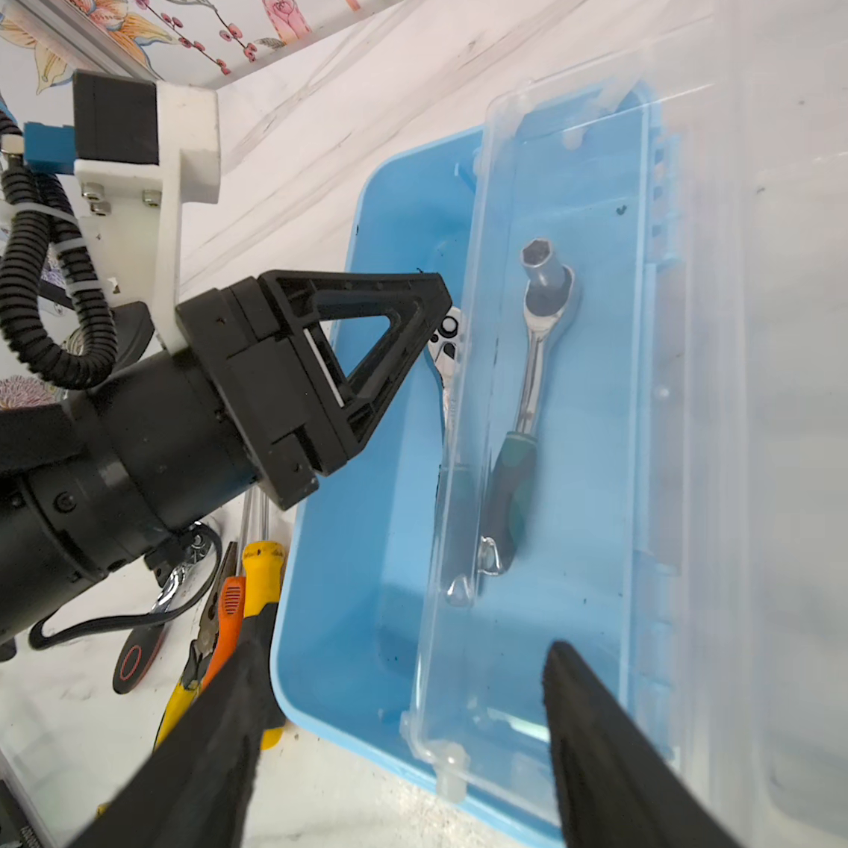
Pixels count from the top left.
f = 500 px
How far past the fingertips, in the pointing direction, is the light-blue tool kit box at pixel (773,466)?
Answer:
10.3 cm
Need to know: does aligning with the light-blue tool kit box require a leftward move of the jaws? True or false?
Answer:
false
